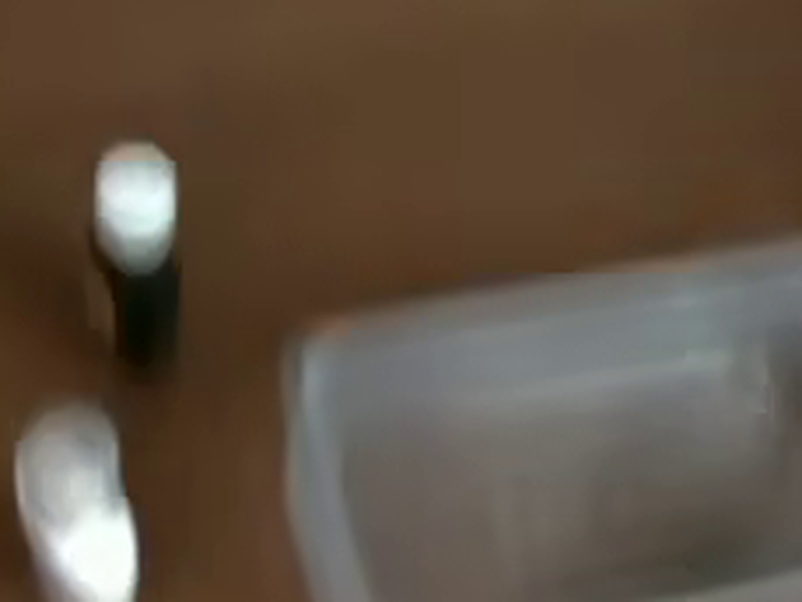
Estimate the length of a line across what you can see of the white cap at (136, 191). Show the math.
Actual size ≈ 4.5 cm
Edges: (136, 145), (136, 267)
Apparent size = 267 − 145 = 122 px
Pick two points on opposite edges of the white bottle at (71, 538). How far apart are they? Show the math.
Actual size ≈ 3.5 cm
Edges: (30, 547), (133, 527)
Apparent size = √((133 − 30)² + (547 − 527)²) = 105 px
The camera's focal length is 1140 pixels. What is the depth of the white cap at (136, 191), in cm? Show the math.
Depth = focal length × actual size ÷ apparent size = 1140 × 4.5 ÷ 122 = 42.0 cm
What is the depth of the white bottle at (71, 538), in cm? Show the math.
Depth = focal length × actual size ÷ apparent size = 1140 × 3.5 ÷ 105 = 38.0 cm
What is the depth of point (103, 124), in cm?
55.3
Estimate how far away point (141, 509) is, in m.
0.491
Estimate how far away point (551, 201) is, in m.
0.567
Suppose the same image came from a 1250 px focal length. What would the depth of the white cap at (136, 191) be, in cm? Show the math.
Depth = focal length × actual size ÷ apparent size = 1250 × 4.5 ÷ 122 = 46.1 cm
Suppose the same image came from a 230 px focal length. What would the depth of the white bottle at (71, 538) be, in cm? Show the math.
Depth = focal length × actual size ÷ apparent size = 230 × 3.5 ÷ 105 = 7.7 cm
